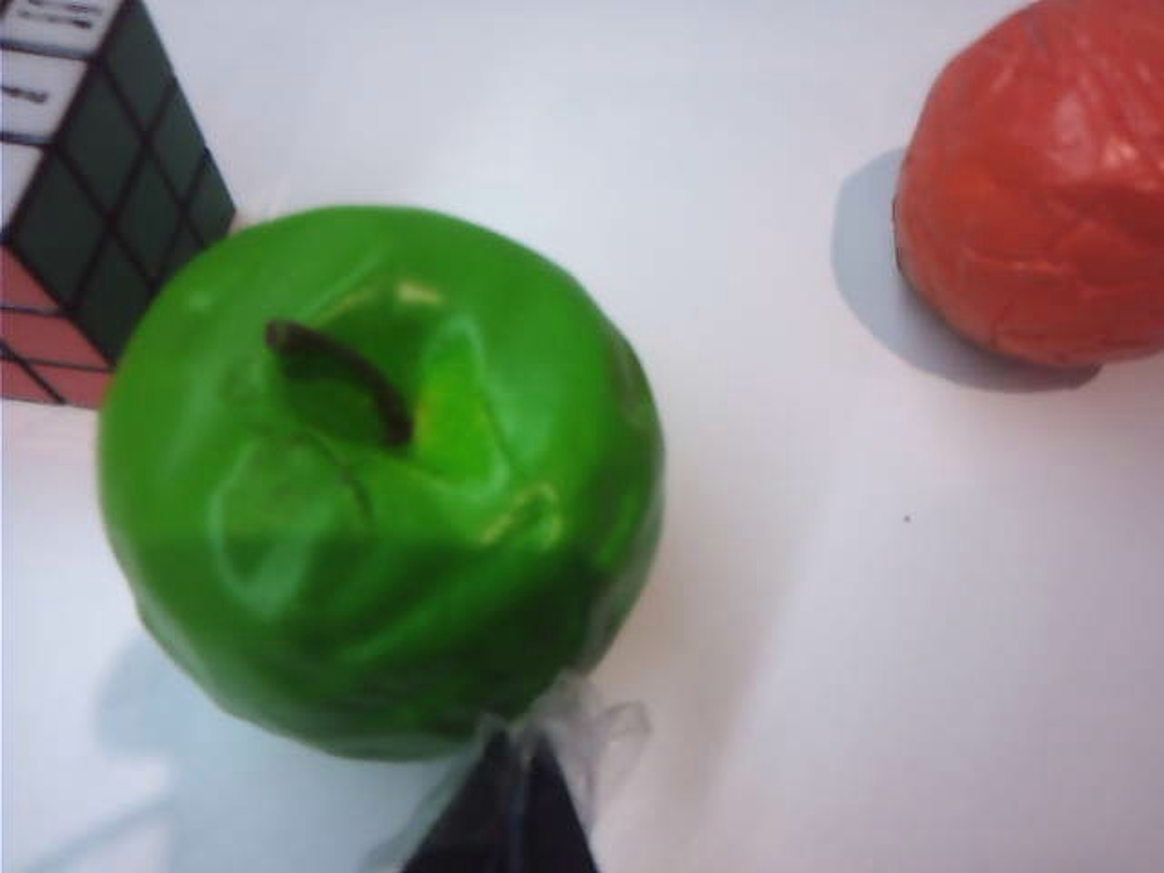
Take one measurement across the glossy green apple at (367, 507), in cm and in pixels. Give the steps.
Physical size ≈ 7.1 cm
Edges: (282, 734), (474, 225)
Size in the image = √((474 − 282)² + (734 − 225)²) = 544 px
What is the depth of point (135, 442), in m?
0.10
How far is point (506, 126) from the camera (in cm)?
21.3
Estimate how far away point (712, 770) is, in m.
0.15
